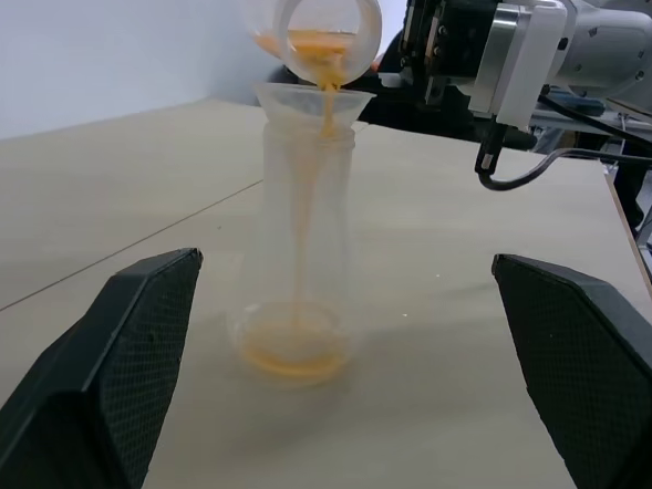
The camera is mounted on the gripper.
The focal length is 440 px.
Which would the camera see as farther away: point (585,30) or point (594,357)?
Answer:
Point (585,30), I'd say.
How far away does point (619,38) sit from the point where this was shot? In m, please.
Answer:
The camera is 0.233 meters from point (619,38).
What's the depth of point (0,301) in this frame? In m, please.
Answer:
0.275 meters from the camera.
